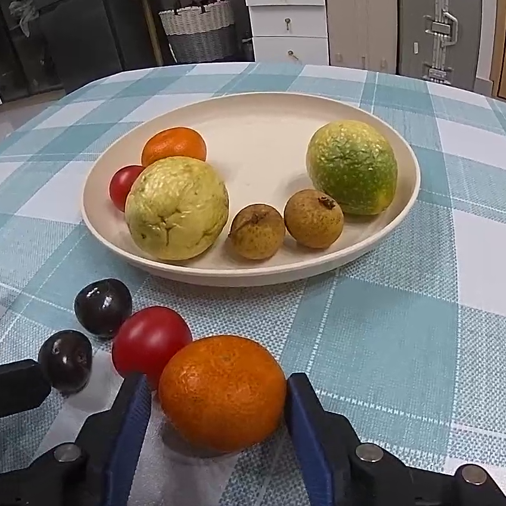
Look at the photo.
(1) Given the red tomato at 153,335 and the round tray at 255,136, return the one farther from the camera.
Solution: The round tray.
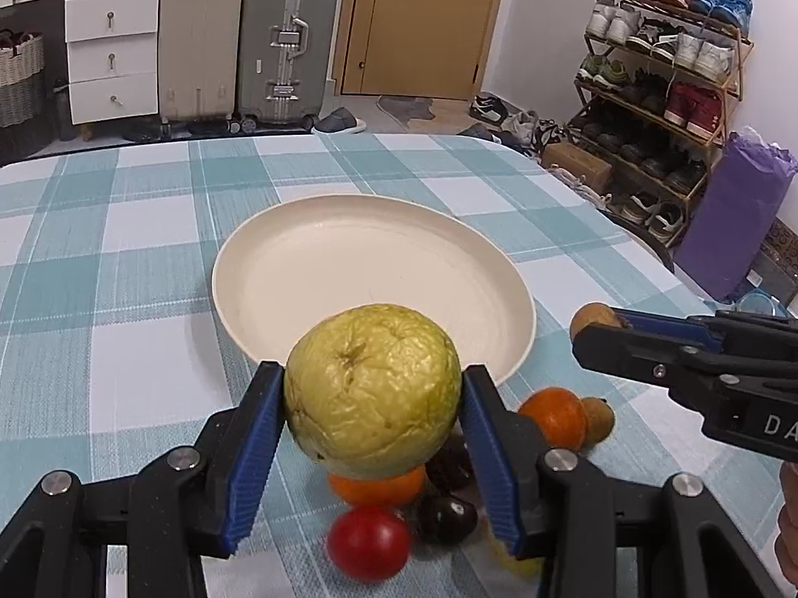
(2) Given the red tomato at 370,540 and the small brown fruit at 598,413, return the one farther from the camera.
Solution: The small brown fruit.
